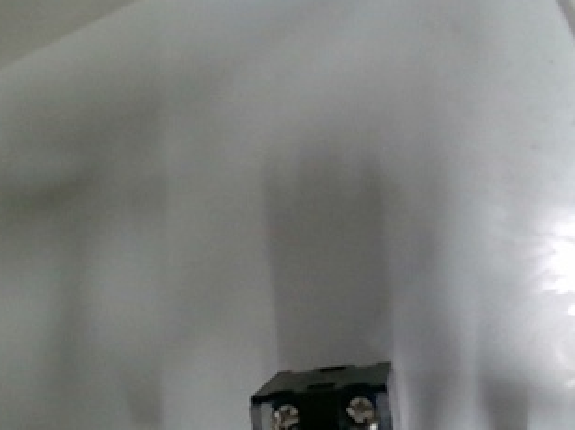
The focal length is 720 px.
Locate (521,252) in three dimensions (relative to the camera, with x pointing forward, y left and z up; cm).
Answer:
(17.5, -5.9, -0.9)

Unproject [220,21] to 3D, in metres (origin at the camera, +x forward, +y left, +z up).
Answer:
(0.194, 0.017, 0.050)

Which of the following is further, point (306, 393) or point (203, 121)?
point (203, 121)

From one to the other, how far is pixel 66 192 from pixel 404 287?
93 mm

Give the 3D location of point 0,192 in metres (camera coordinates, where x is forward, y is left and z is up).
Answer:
(0.205, 0.076, 0.006)

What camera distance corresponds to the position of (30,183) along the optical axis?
204mm

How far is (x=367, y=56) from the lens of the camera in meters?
0.185

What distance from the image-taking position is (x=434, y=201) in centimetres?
18.0

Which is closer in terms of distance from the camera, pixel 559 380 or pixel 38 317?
pixel 559 380

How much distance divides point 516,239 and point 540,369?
0.034 m

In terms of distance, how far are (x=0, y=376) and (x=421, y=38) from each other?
14.3cm

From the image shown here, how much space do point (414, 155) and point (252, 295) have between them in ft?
0.181

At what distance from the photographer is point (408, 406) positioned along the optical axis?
0.180 meters

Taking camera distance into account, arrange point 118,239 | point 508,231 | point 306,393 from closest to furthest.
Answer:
point 306,393 → point 508,231 → point 118,239

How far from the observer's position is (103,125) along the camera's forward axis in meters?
0.200

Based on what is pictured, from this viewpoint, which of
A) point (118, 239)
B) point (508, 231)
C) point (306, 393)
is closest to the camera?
point (306, 393)

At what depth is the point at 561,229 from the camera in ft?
0.567

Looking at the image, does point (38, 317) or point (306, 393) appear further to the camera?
point (38, 317)

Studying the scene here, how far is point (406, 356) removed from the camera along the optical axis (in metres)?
0.180

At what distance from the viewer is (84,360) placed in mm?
199

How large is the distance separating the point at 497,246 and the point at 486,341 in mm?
24

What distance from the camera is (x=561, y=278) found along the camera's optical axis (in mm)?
172
